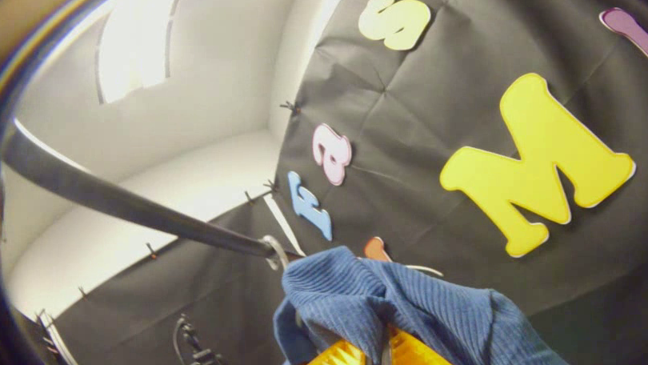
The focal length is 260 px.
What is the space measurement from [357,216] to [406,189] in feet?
0.876

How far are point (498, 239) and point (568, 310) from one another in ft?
0.864

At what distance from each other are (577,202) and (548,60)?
12.77 inches

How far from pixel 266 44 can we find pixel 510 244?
2266 millimetres

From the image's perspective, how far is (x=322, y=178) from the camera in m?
1.029

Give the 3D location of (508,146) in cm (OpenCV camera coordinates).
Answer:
(35.4, -9.8, 41.0)

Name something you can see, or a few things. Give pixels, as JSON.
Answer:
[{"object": "black cabled stand", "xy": [201, 362]}, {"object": "rail", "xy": [125, 202]}, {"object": "hanger hook", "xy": [274, 252]}]

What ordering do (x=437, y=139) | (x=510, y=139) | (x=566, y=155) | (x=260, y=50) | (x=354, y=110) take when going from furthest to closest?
1. (x=260, y=50)
2. (x=354, y=110)
3. (x=437, y=139)
4. (x=510, y=139)
5. (x=566, y=155)

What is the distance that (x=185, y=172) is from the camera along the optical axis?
7.391 feet

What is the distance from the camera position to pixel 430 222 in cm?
60.6

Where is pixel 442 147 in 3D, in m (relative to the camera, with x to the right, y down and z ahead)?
(0.270, -0.101, 0.554)

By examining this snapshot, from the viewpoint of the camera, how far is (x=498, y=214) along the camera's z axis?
0.440m

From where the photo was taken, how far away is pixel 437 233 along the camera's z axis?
0.589 meters

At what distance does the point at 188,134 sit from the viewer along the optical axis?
2.170m

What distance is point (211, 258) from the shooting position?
136.3 centimetres

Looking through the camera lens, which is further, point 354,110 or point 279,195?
point 279,195

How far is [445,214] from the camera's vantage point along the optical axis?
563 millimetres

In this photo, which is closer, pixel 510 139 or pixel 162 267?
pixel 510 139
